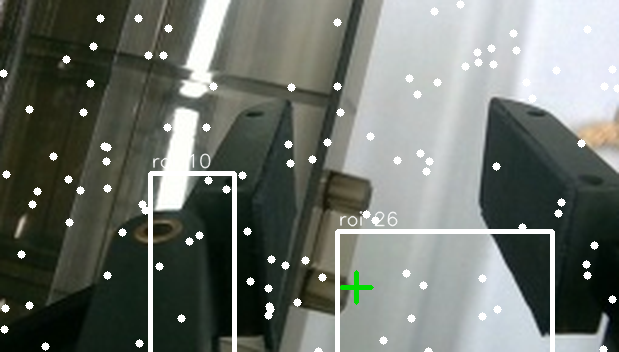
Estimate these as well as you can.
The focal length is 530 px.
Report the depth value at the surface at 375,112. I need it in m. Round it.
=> 0.22
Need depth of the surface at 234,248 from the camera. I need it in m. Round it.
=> 0.08
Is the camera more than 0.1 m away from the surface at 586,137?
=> Yep
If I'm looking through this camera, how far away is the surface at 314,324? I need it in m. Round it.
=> 0.22
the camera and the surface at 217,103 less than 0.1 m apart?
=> Nope
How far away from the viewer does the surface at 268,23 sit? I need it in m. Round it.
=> 0.23
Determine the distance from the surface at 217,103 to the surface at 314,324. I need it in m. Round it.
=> 0.10
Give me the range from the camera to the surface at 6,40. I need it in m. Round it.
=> 0.14
